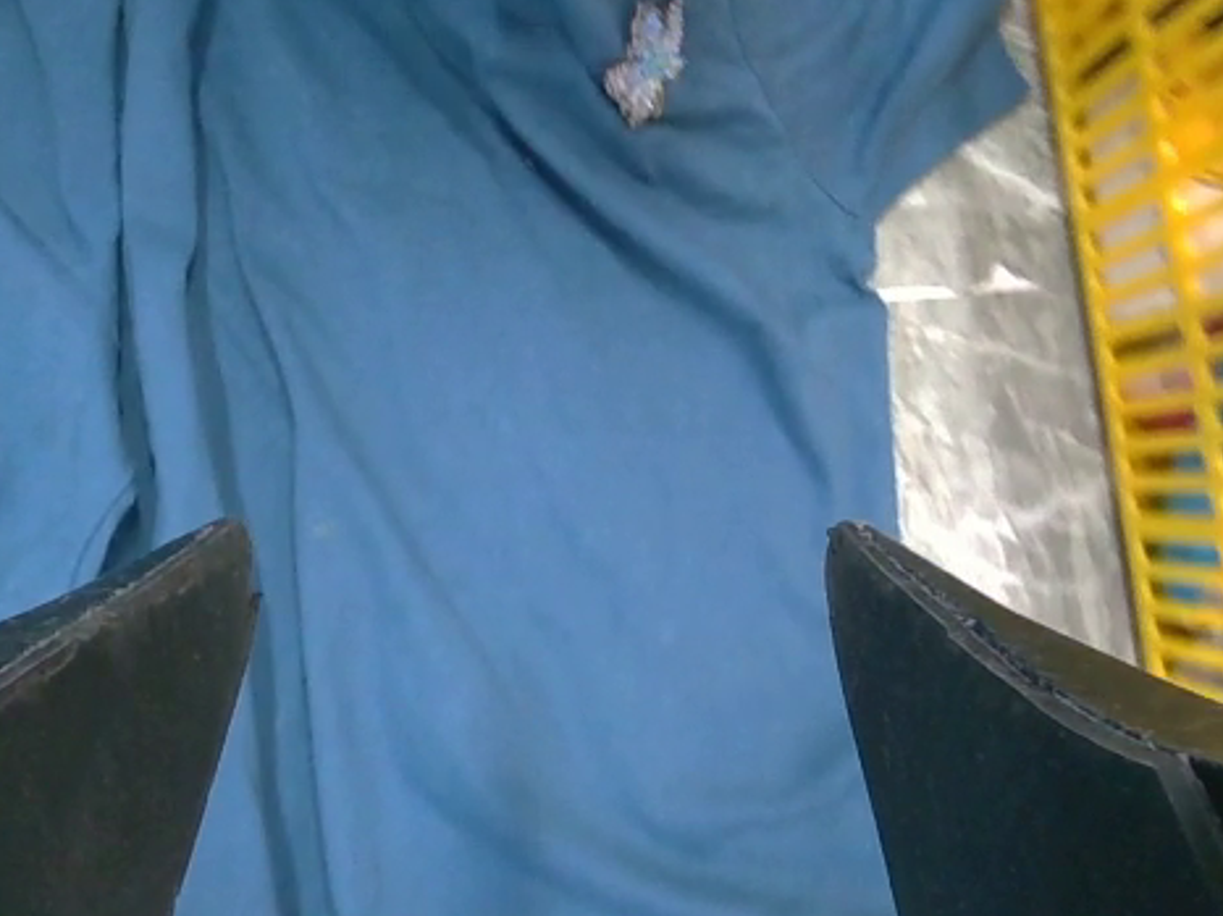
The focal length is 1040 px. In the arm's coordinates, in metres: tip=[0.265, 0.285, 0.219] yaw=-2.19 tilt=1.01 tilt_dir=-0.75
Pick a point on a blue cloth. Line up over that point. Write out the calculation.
Blue cloth: at (177, 177)
Going straight down, the gripper lands at: (445, 548)
Offset right in the picture ≈ -0.090 m
Offset up in the picture ≈ 0.121 m
Picture right, in the arm's axes = (cos(yaw), sin(yaw)) = (cos(-2.19), sin(-2.19)) = (-0.580, -0.814)
Picture up, in the arm's axes = (-sin(yaw), cos(yaw)) = (0.814, -0.580)
Move = offset right · picture right + offset up · picture up = -0.090 · (-0.580, -0.814) + 0.121 · (0.814, -0.580) = (0.151, 0.003) m
New position = tip + move = (0.265, 0.285) + (0.151, 0.003) = (0.416, 0.288) m
Distance to move = √(0.151² + 0.003²) = 0.151 m
Lined up to begin with (within 0.02 m)? 0.151 ≥ 0.02, so no
